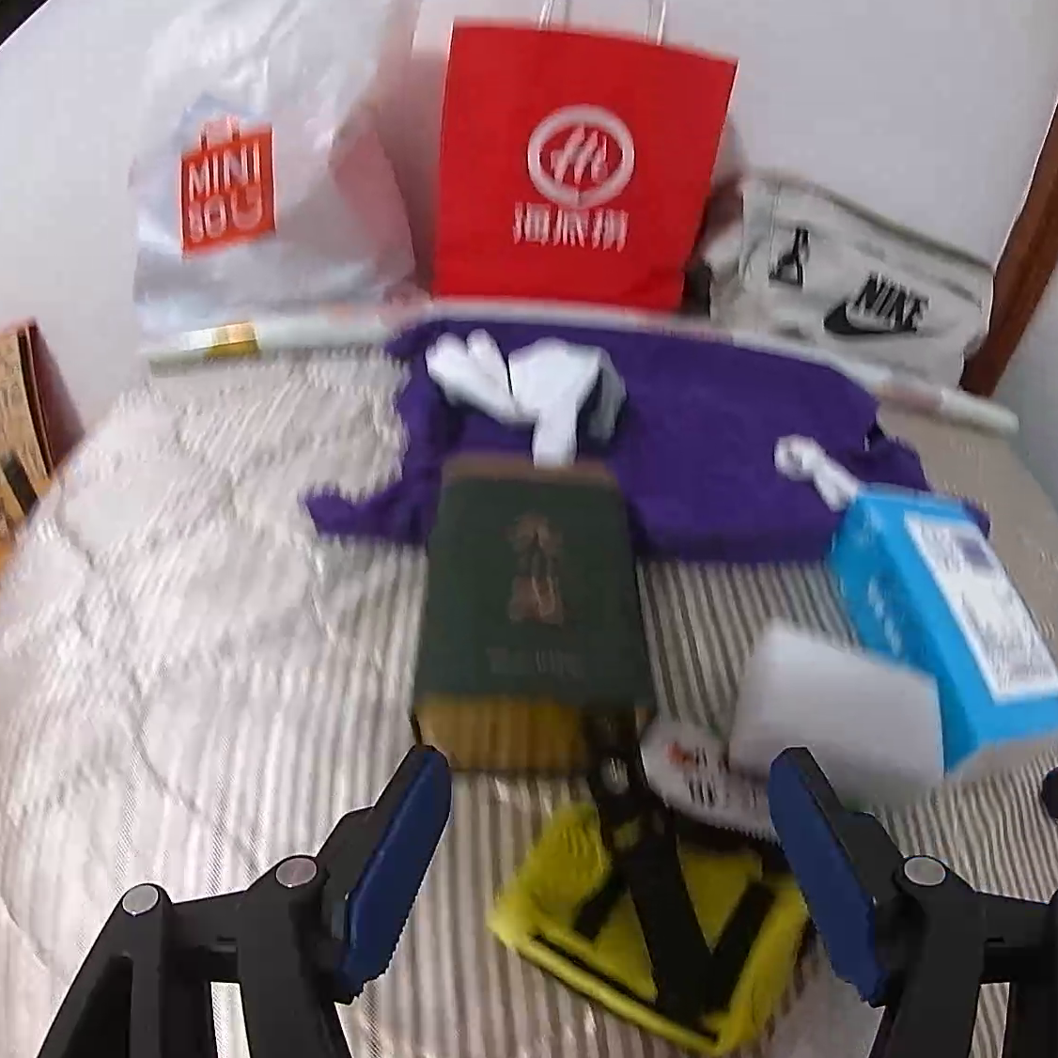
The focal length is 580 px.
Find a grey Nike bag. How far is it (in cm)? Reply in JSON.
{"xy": [804, 266], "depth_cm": 44.5}
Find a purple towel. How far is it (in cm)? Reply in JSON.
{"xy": [705, 414], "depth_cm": 40.5}
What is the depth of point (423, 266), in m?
0.44
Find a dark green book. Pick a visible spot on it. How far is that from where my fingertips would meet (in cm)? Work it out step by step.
Where the fingertips would meet: at (609, 757), depth ≈ 13.1 cm
Dark green book: at (533, 635), depth ≈ 18.7 cm
Forward = object depth - fingertip depth = 18.7 - 13.1 = 5.6 cm
Right of the fingertips ≈ -2.5 cm
Down from the fingertips ≈ -2.6 cm
Straight-line distance = √(forward² + right² + down²) = √(5.6² + (-2.5)² + (-2.6)²) = 6.7 cm
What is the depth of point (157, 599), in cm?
23.1
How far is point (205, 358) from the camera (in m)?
0.35
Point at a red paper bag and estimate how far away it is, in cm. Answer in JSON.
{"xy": [580, 143], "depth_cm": 35.0}
